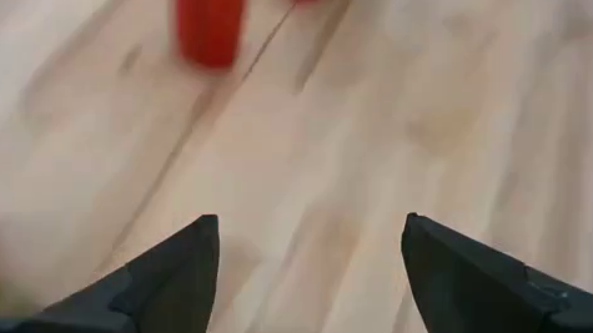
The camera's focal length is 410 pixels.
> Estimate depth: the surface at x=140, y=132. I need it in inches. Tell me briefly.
Measured from the camera, the surface at x=140, y=132 is 11.2 inches away.
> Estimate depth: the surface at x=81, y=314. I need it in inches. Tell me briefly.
Measured from the camera, the surface at x=81, y=314 is 2.2 inches away.
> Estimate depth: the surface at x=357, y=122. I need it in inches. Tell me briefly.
Measured from the camera, the surface at x=357, y=122 is 13.0 inches away.
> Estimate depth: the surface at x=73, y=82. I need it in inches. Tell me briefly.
Measured from the camera, the surface at x=73, y=82 is 11.3 inches away.
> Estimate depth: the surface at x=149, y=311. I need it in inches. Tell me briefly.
Measured from the camera, the surface at x=149, y=311 is 2.4 inches away.
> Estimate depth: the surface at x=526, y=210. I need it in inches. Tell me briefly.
Measured from the camera, the surface at x=526, y=210 is 13.2 inches away.
